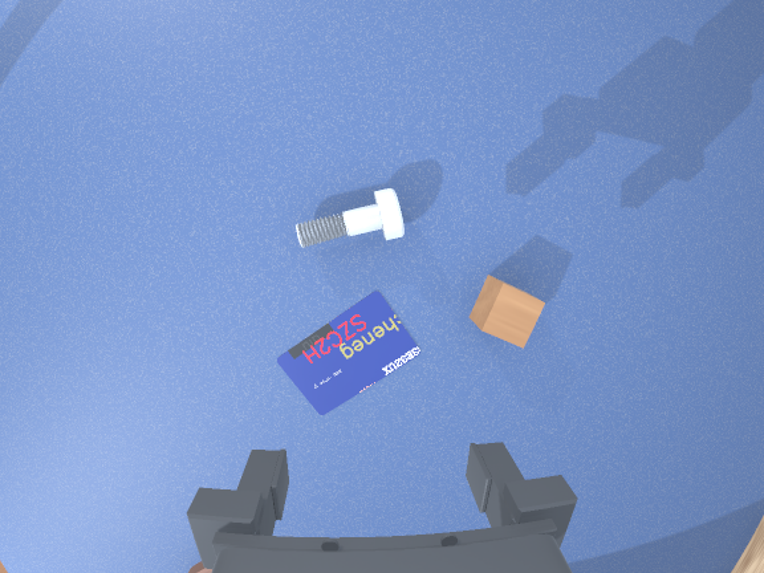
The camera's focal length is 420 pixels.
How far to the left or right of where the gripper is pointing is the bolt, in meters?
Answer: From here, 0.008 m to the left.
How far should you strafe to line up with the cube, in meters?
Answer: Maybe 0.083 m to the right.
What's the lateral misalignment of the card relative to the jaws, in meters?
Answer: Approximately 0.012 m to the left.
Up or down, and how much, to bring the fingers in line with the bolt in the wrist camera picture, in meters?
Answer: The bolt is 0.089 m up.
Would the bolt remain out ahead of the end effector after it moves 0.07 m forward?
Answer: Yes
